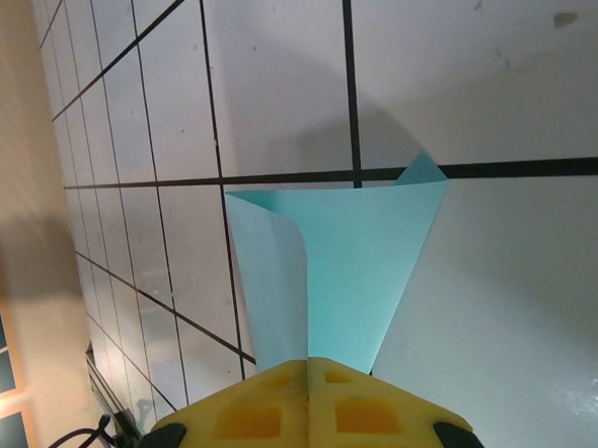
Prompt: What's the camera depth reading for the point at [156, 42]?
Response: approx. 25.5 cm

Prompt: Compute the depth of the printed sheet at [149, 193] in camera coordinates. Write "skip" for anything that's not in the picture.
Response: skip

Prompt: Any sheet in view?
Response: yes

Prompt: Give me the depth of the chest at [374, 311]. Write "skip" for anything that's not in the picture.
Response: skip

